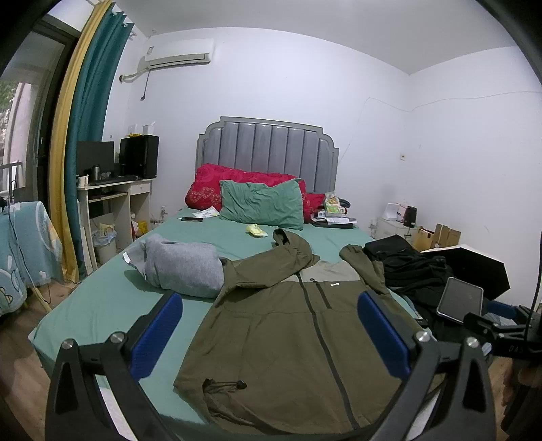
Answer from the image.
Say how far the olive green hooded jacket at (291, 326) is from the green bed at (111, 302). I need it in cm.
53.4
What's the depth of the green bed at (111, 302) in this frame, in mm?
467
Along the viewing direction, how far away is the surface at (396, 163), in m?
2.248
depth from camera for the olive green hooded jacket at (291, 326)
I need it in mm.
502
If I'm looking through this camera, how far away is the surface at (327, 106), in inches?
78.1
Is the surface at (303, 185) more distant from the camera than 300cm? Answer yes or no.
No
